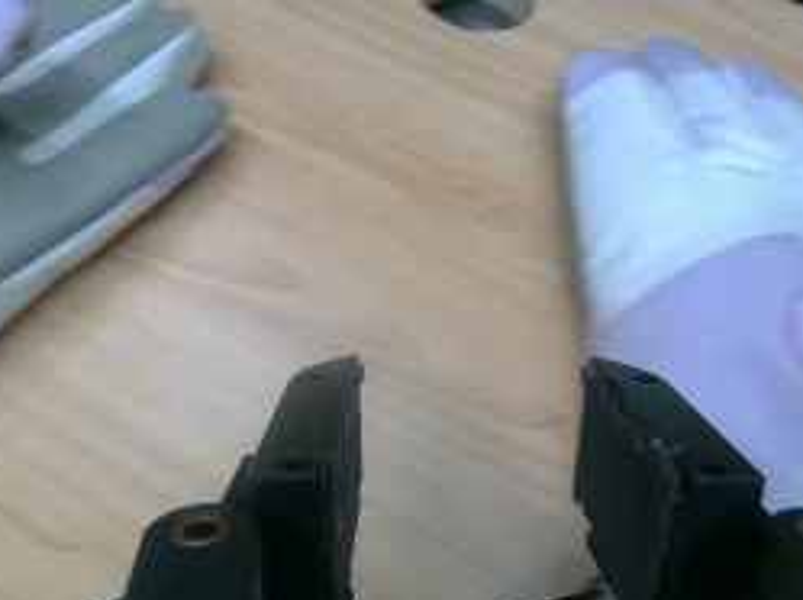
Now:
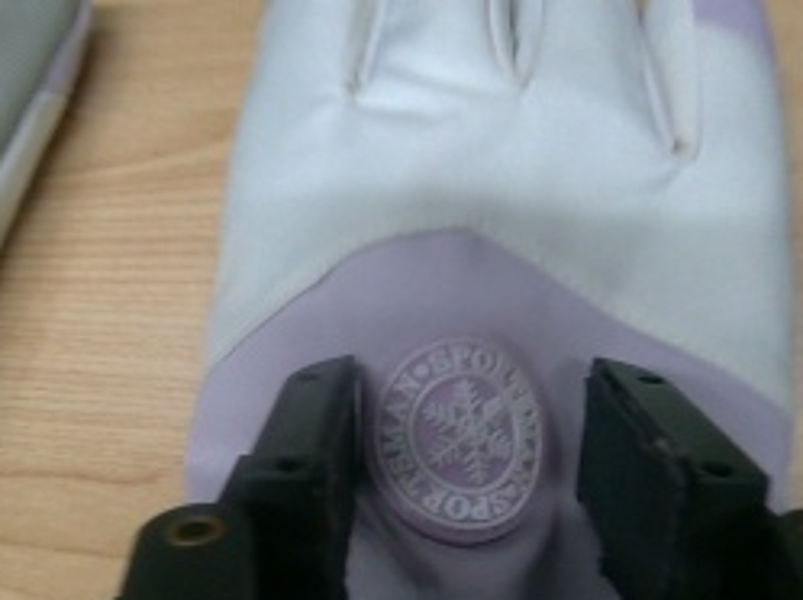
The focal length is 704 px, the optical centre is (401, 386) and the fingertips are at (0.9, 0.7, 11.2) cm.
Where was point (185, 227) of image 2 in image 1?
[203, 346]
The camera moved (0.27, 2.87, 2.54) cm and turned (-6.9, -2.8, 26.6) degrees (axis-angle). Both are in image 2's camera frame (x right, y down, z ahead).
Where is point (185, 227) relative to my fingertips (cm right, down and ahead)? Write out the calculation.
Match in image 1: (203, 346)
Lens distortion: small
Corrected for the turn = (203, 346) rotated by (6.9, 2.8, -26.6) degrees = (221, 349)
Disparity in y = 349 - 227 = 122 px
Pixels from centre = 349 - 386 = -37 px
Depth = (focal length × move down - pixels from centre × move ahead) / disparity = (704 × 2.87 - (-37) × 2.54) / 122 = (2020.48 - (-93.98)) / 122 = 2114.46 / 122 = 17.3 cm
Right of the camera = (x - centre x) × depth / focal length = (185 - 401) × 17.3 / 704 = -5.3 cm
Down from the camera = (y - centre y) × depth / focal length = (227 - 386) × 17.3 / 704 = -3.9 cm
Offset = (right, down, depth) - fingertips = (-5.3, -3.9, 17.3) - (0.9, 0.7, 11.2) = (-6.2, -4.6, 6.1) cm
Between the fingers? no
